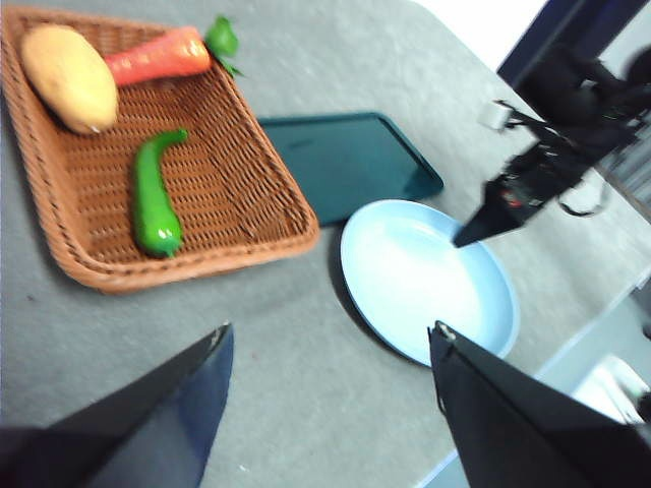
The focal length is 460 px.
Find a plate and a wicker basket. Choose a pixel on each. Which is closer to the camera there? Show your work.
Plate: pixel (416, 281), depth: about 49.6 cm
Wicker basket: pixel (183, 259), depth: about 30.5 cm
Compare the depths: 30.5 < 49.6
Closer to the camera: wicker basket
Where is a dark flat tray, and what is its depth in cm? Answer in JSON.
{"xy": [346, 162], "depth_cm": 56.9}
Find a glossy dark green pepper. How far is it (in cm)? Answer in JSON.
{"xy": [156, 198], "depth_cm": 35.4}
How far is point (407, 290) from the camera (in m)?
0.480
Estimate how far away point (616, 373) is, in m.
0.546
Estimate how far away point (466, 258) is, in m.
0.555
